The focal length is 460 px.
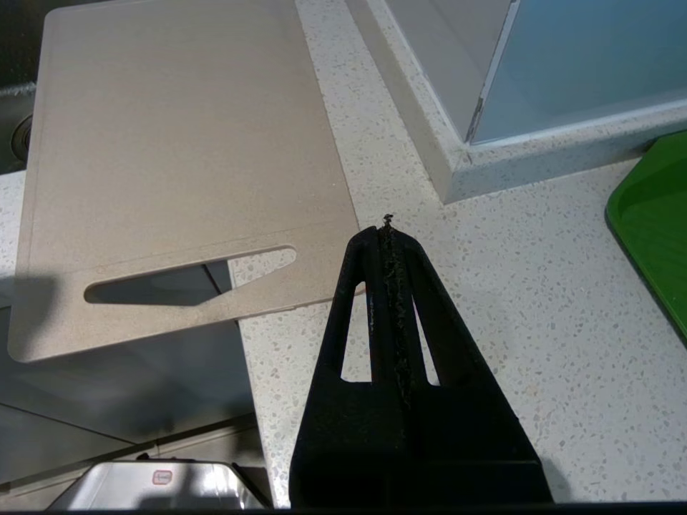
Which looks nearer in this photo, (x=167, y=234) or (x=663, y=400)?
(x=663, y=400)

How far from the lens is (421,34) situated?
34.0cm

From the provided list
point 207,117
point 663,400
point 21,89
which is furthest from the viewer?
point 21,89

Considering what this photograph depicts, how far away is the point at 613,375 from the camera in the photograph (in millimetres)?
277

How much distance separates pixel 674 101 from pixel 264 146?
1.002 feet

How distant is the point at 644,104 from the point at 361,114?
0.21 m

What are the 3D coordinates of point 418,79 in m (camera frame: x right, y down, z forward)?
(0.057, -0.136, 0.351)

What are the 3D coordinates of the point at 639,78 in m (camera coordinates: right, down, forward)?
(0.193, -0.117, 0.300)

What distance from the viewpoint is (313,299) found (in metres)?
0.31

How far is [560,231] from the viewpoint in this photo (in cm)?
33.0

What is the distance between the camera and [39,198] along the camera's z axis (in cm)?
34.6

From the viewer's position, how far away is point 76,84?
405 mm

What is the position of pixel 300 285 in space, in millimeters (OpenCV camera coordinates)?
(-30, 19, 313)

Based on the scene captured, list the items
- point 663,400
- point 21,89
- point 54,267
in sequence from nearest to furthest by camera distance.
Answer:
point 663,400, point 54,267, point 21,89

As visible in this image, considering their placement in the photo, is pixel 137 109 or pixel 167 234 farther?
pixel 137 109

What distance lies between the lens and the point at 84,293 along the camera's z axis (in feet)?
1.02

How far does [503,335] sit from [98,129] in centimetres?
35.3

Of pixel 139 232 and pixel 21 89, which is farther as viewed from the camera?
pixel 21 89

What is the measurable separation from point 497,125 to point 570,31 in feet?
0.23

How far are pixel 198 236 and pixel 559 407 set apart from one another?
0.26 m

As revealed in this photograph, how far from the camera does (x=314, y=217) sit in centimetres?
33.7

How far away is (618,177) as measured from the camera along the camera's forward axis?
1.151 ft

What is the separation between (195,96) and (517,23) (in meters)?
0.27
